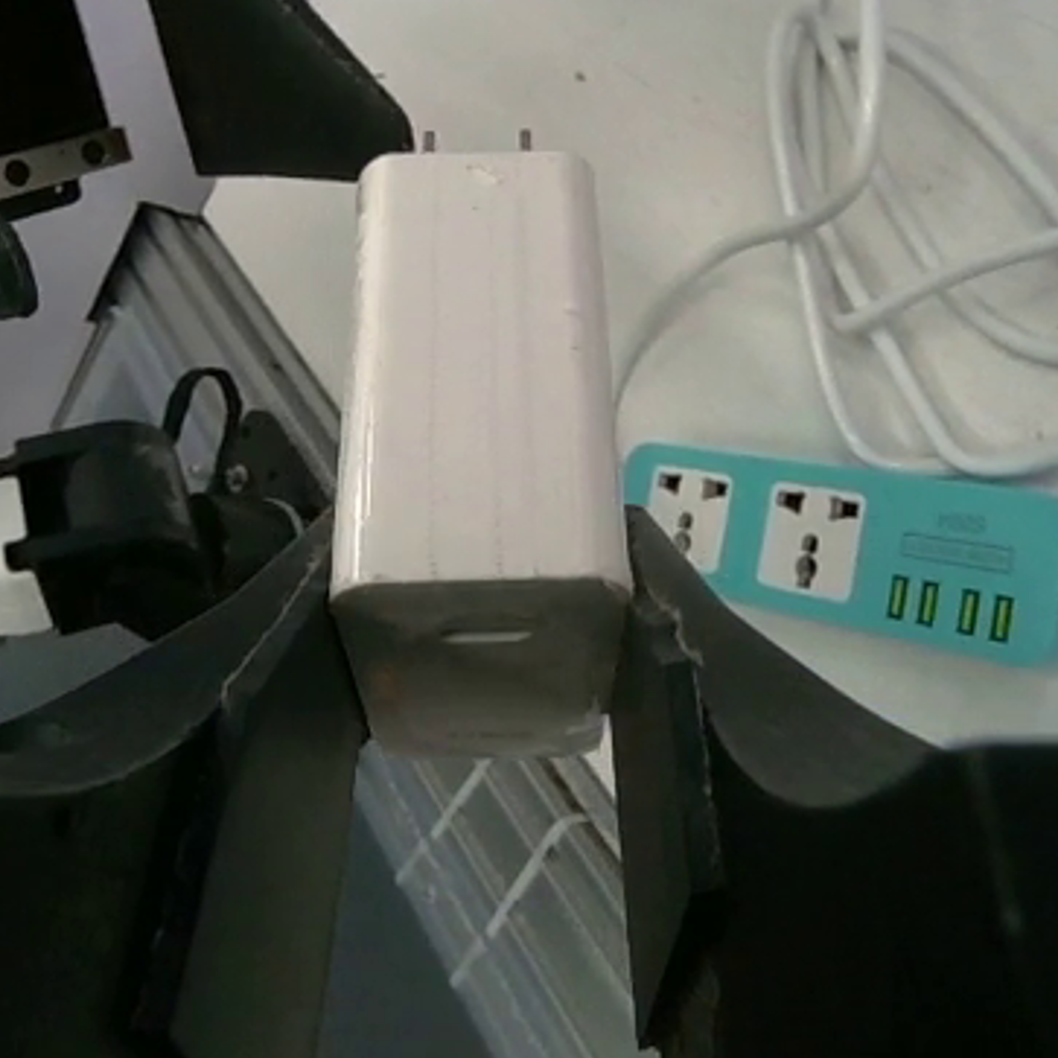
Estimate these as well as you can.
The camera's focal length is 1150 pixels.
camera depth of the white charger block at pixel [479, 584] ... 11 cm.
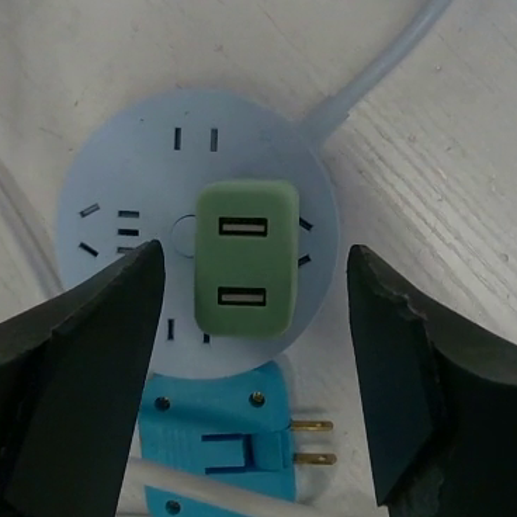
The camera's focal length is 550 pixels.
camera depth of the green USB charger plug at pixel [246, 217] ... 14 cm.
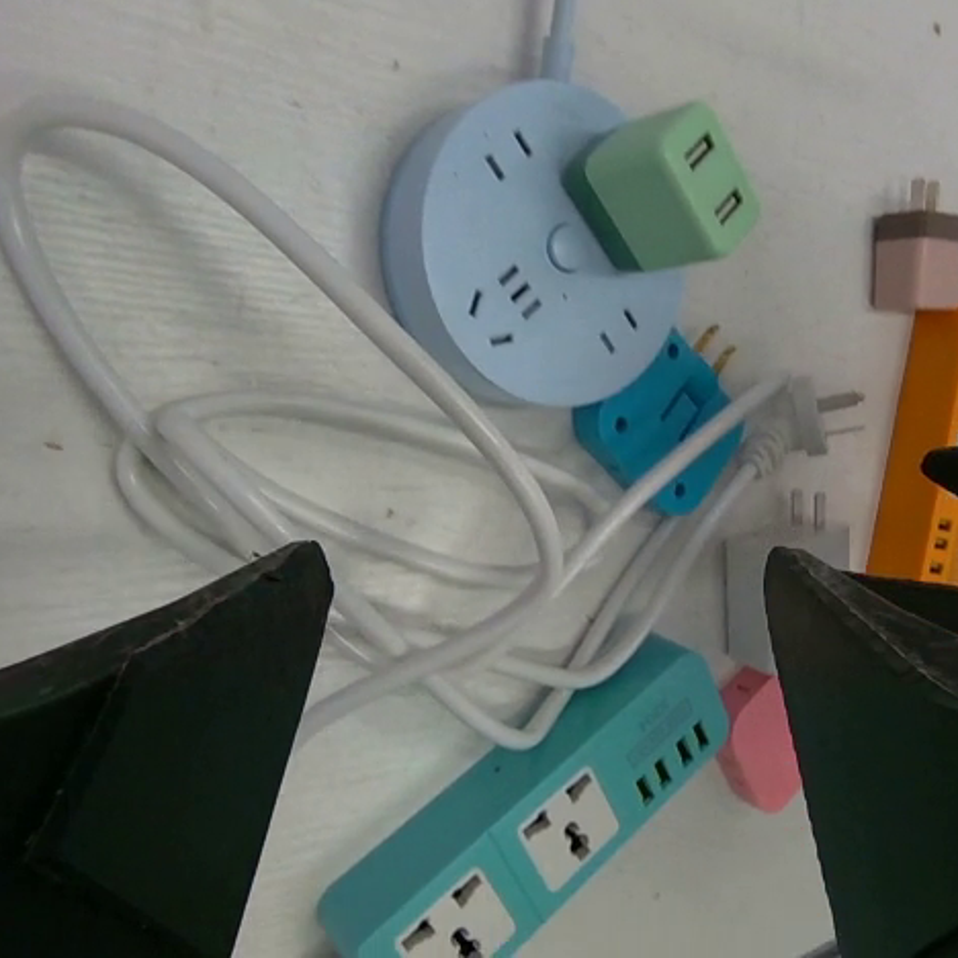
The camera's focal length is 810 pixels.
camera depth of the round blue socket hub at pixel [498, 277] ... 24 cm.
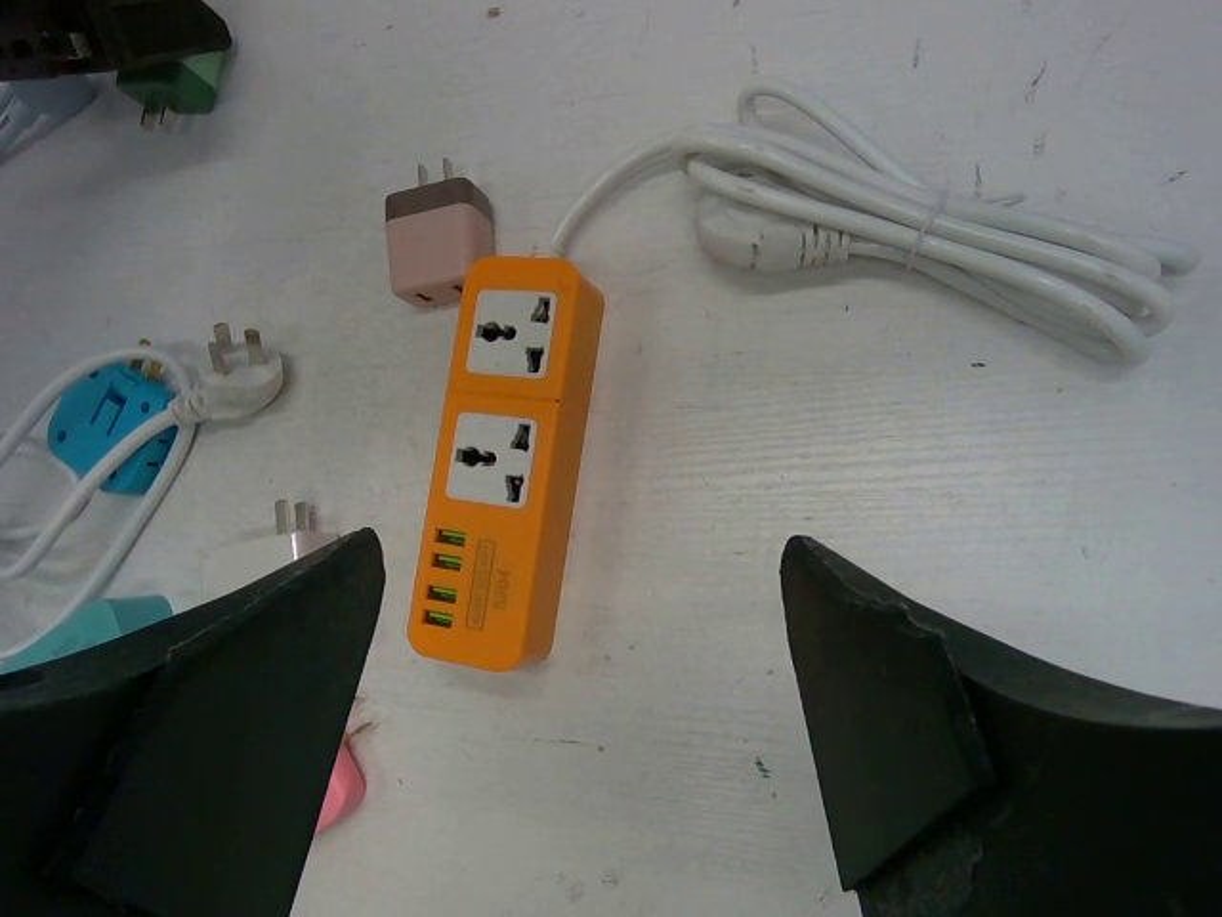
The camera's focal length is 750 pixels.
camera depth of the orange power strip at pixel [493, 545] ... 28 cm.
